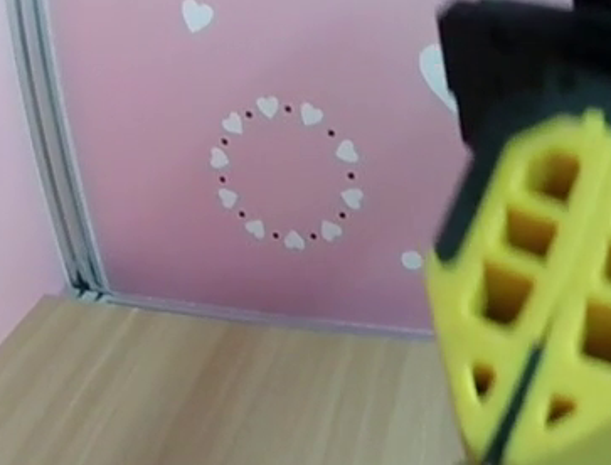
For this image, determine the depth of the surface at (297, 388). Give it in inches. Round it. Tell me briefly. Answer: The surface at (297, 388) sits about 25 inches away.
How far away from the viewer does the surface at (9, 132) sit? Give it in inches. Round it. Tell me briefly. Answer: That's 30 inches.
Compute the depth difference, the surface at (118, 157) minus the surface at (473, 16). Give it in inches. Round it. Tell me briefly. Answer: The surface at (118, 157) is farther by 26 inches.
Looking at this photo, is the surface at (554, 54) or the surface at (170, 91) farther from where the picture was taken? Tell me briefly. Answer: Probably the surface at (170, 91).
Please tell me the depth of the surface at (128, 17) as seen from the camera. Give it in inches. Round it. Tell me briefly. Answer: 28 inches or so.
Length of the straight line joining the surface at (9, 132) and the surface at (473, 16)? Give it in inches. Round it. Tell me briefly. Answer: ~29 inches
